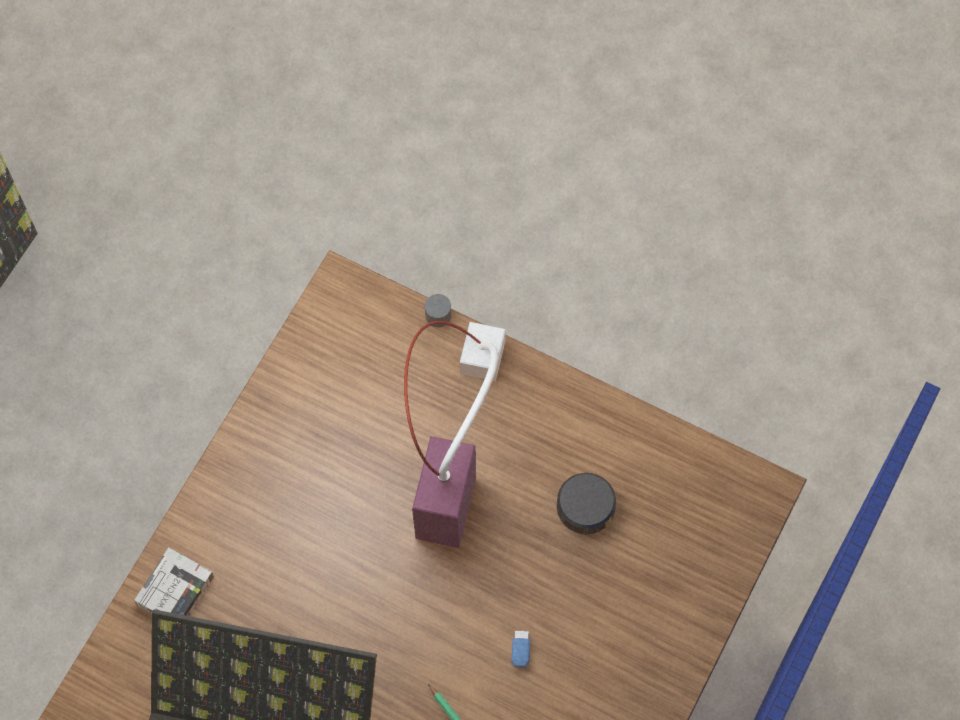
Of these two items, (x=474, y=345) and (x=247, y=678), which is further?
(x=474, y=345)

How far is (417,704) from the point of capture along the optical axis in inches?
110.83

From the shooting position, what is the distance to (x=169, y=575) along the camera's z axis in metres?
2.863

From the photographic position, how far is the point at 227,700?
108.67 inches

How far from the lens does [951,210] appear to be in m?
4.017

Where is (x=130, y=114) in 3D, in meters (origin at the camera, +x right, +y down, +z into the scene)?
(-0.714, -0.501, 4.113)

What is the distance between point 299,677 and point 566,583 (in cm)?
41.9

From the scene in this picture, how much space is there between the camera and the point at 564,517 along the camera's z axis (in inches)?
113.72

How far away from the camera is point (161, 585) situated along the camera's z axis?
2857 millimetres

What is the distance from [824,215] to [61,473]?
61.98 inches

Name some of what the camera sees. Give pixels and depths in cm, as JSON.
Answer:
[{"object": "plug", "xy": [520, 649], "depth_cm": 283.0}, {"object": "cylinder", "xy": [438, 309], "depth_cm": 301.4}]

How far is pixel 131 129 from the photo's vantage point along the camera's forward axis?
13.450 ft

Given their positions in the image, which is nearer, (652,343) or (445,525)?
(445,525)

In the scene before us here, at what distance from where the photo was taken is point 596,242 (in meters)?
3.993

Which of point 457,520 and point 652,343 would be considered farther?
point 652,343

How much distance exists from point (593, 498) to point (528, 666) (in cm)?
25.8

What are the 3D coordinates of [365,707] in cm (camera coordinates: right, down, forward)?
(-15.5, 47.0, 272.2)

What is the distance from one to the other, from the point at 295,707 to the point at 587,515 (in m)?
0.497
